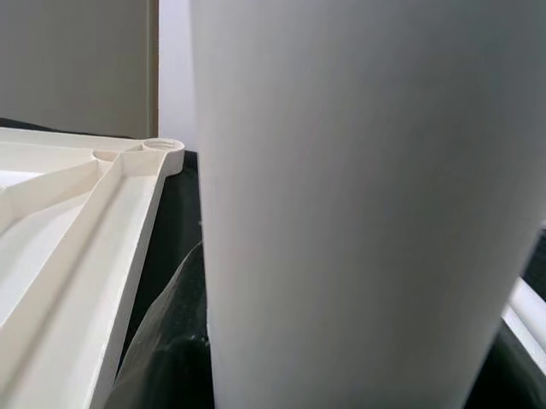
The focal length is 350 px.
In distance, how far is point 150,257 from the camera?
0.814ft

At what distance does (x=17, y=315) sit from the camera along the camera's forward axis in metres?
0.178

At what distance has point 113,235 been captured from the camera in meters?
0.280

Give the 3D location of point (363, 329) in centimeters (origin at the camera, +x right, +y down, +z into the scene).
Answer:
(1.4, 2.1, 5.3)

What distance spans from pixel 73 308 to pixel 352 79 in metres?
0.221

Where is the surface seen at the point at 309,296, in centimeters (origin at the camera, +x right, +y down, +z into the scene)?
(0.6, 1.5, 5.2)

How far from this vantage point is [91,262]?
0.244m

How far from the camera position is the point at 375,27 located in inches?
1.57

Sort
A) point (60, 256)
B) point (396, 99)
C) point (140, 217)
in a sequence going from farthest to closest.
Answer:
point (140, 217), point (60, 256), point (396, 99)

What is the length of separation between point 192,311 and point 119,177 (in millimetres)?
340

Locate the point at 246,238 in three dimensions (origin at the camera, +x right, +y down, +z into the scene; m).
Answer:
(-0.004, 0.006, 0.052)

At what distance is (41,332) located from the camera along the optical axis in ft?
0.602

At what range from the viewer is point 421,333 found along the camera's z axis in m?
0.054

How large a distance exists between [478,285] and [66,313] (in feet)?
0.714

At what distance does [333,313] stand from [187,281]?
29 millimetres

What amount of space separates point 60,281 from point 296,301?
22.1cm

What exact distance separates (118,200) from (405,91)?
33.9 centimetres

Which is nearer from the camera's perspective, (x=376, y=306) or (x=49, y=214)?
(x=376, y=306)

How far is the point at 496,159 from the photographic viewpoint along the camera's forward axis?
0.045 m

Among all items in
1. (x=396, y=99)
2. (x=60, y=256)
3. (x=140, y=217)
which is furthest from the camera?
(x=140, y=217)

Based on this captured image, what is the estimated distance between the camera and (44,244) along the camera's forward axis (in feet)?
0.848

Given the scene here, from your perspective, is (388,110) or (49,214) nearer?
(388,110)

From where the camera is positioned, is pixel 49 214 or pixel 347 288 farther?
pixel 49 214
